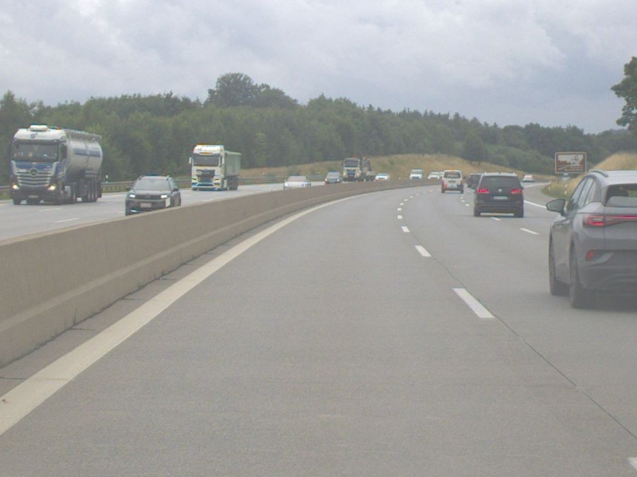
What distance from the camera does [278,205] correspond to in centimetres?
6434

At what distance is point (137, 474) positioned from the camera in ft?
36.3

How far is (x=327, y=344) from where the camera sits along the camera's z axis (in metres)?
19.4

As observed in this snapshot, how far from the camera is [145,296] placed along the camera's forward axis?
26065 mm

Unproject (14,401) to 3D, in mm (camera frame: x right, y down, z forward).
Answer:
(-1983, 1059, 14296)

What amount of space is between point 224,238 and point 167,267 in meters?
11.7

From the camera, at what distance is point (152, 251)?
2831 centimetres

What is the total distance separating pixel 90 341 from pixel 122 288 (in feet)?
16.0

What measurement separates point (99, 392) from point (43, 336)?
10.4ft

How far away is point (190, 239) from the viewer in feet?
114

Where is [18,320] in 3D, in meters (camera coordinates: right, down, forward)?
(-2.36, 0.64, 17.19)

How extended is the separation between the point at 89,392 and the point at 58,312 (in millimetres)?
4236

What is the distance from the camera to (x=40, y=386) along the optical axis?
15.3m

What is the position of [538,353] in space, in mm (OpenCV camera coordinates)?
(1886, 986, 18733)

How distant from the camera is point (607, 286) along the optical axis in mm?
23347

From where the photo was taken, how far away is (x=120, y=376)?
16.3 meters

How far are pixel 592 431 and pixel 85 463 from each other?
10.7ft

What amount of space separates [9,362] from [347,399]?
279 cm
